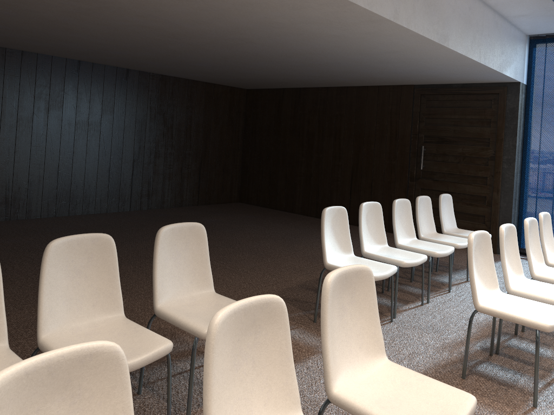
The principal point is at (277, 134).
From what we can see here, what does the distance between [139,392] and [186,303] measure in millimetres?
506

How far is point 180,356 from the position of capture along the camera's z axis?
3.05 meters

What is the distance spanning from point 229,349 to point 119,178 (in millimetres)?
7056

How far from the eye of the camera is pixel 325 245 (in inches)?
150

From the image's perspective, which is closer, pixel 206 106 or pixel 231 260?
pixel 231 260

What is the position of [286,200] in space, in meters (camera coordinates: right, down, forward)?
(0.19, 1.31, 9.37)

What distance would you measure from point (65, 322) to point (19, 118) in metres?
5.48

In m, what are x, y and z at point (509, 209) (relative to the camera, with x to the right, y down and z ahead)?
(3.27, 1.06, 6.67)

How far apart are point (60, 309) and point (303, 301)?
96.7 inches

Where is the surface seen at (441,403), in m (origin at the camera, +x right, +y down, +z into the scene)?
(0.63, 1.04, 1.83)

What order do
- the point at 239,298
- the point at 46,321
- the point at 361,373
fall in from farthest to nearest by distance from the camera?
the point at 239,298 → the point at 46,321 → the point at 361,373

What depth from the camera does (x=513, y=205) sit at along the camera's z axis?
668cm

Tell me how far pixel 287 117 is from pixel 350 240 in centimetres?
553

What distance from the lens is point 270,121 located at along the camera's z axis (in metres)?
9.76

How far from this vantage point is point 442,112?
24.3 ft

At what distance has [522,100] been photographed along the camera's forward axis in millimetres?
6769

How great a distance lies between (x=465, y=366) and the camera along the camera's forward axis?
3.00 meters

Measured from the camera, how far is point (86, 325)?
230cm

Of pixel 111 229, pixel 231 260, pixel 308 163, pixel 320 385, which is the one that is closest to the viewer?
pixel 320 385

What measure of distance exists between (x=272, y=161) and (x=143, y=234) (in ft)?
12.1

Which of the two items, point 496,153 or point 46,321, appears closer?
point 46,321

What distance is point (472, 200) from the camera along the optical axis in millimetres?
7057

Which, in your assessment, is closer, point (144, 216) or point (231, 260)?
point (231, 260)
